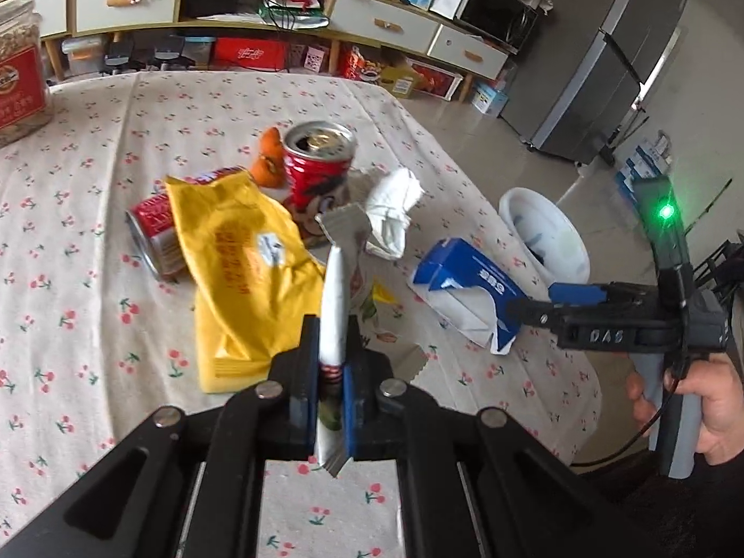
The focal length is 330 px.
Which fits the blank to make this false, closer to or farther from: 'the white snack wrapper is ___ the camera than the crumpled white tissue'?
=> farther from
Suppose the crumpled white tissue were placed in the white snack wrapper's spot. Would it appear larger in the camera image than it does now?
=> yes
